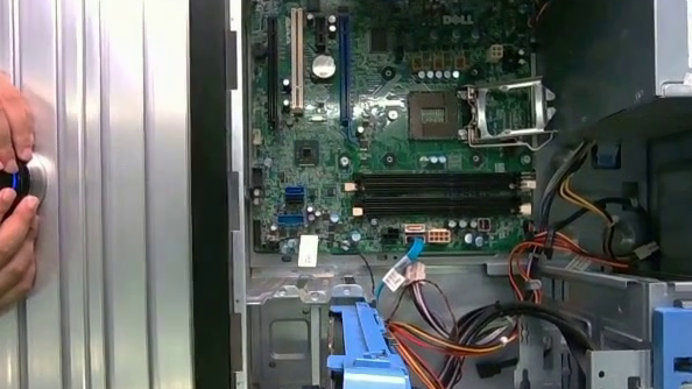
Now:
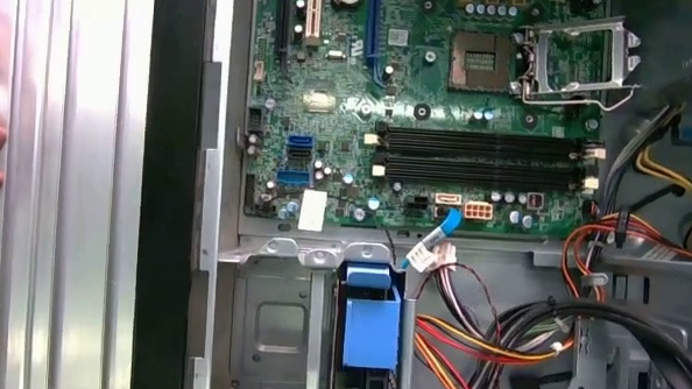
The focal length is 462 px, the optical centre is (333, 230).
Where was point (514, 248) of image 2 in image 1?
[471, 262]
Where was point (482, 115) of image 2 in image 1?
[438, 159]
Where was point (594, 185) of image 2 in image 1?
[528, 210]
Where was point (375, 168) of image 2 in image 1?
[355, 209]
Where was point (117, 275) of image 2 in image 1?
[154, 307]
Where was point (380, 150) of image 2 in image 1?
[358, 195]
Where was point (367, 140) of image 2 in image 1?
[347, 187]
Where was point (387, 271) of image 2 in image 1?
[364, 304]
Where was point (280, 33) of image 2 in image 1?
[271, 105]
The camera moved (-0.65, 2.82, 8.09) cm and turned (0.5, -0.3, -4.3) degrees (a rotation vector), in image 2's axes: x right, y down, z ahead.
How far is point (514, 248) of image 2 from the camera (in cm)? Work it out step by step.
In image 1: (471, 262)
Lens distortion: small
Corrected for the turn = (471, 262) rotated by (-0.5, 0.3, 4.3) degrees = (471, 276)
Disparity in x = 471 − 514 = -43 px
Pixels from centre = 471 − 333 = 138 px
Depth = (focal length × move right − pixels from centre × move ahead) / disparity = (462 × (-0.65) − 138 × 8.09) / (-43) = (-300.3 − 1116.42) / (-43) = -1416.72 / (-43) = 32.9 cm
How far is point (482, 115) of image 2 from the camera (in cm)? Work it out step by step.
In image 1: (438, 159)
Lens distortion: small
Corrected for the turn = (438, 159) rotated by (-0.5, 0.3, 4.3) degrees = (445, 171)
Disparity in y = 171 − 115 = 56 px
Pixels from centre = 171 − 230 = -59 px
Depth = (focal length × move down − pixels from centre × move ahead) / disparity = (462 × 2.82 − (-59) × 8.09) / 56 = (1302.84 − (-477.31)) / 56 = 1780.15 / 56 = 31.8 cm
